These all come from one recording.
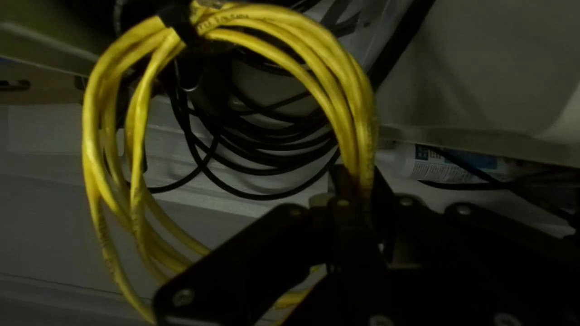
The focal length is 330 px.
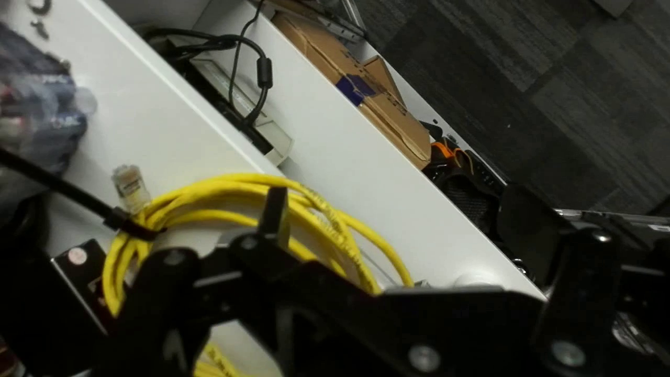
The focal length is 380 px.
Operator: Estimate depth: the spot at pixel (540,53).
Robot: It's 69.4 inches away.
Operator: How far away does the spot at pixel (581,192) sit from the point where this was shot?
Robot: That's 74.5 inches.
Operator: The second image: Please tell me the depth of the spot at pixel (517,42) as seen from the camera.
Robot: The spot at pixel (517,42) sits about 69.7 inches away.
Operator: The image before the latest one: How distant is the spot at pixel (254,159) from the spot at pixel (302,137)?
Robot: roughly 2.1 inches
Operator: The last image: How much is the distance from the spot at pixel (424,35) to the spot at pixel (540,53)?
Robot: It's about 21.0 inches.
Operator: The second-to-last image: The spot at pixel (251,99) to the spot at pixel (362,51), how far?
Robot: 4.3 inches
